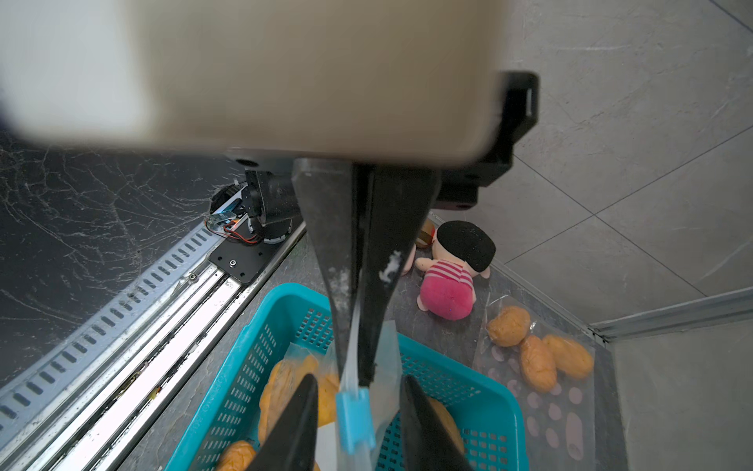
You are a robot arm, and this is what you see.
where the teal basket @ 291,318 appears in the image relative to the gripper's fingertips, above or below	Above.
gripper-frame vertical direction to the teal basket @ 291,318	Down.
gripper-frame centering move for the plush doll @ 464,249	Right by 182 millimetres; down by 148 millimetres.
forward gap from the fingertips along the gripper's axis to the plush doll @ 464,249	361 millimetres.
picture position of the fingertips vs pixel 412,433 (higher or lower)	Higher.
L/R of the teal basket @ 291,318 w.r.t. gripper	Left.
